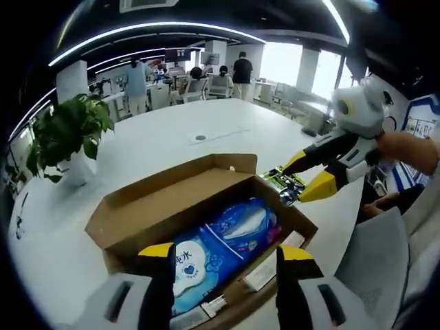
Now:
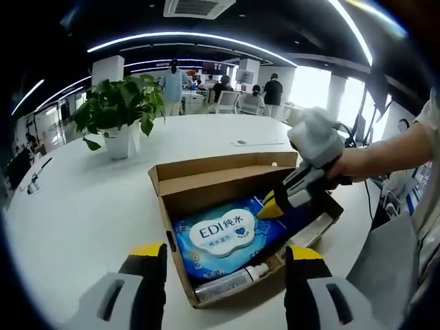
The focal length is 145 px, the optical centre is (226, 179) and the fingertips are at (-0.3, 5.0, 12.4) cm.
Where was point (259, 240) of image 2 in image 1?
[211, 277]
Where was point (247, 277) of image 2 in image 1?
[203, 314]
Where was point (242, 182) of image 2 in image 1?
[189, 209]
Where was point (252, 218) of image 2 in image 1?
[202, 252]
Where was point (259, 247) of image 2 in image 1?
[212, 286]
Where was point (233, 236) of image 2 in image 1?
[182, 276]
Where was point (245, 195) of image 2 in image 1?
[195, 221]
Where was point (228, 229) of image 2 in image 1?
[177, 268]
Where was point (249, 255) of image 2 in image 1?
[202, 294]
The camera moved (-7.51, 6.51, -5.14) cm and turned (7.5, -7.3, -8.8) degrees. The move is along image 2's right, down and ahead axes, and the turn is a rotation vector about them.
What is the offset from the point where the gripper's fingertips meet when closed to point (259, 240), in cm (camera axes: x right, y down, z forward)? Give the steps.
Same point in image 1: (211, 277)
Lens distortion: too large to triangulate
Depth by eye ~ 20.7 cm
Right of the camera ~ 5.1 cm
Down from the camera ~ 9.4 cm
Offset = (right, down, depth) - fingertips = (5.1, 9.4, 20.7) - (-0.3, 5.0, 12.4) = (5.4, 4.4, 8.3) cm
Between the fingers? no
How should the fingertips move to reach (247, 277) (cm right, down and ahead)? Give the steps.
Same point in image 1: (203, 314)
Lens distortion: too large to triangulate
Depth by eye ~ 16.6 cm
Right of the camera ~ 2.8 cm
Down from the camera ~ 13.5 cm
Offset = (right, down, depth) - fingertips = (2.8, 13.5, 16.6) - (-0.3, 5.0, 12.4) = (3.1, 8.5, 4.2) cm
Between the fingers? no
